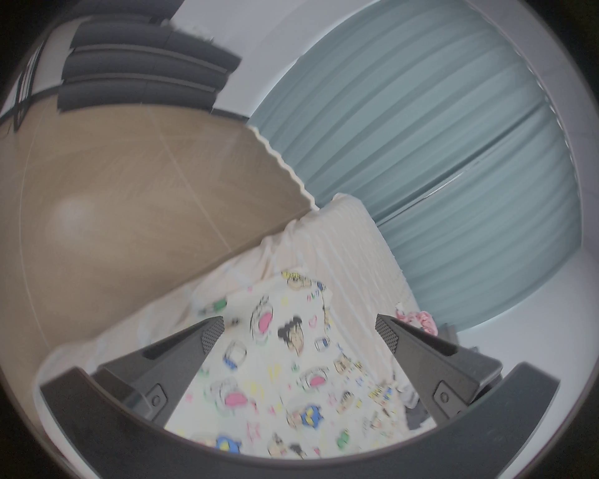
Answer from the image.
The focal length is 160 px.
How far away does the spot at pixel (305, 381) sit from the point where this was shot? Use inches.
7.6in
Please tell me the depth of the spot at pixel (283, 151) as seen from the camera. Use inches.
58.2in
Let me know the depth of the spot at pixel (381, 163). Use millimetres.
1144mm
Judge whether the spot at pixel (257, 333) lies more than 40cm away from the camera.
no
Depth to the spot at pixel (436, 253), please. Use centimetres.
115.8cm
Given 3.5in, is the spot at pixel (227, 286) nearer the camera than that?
no
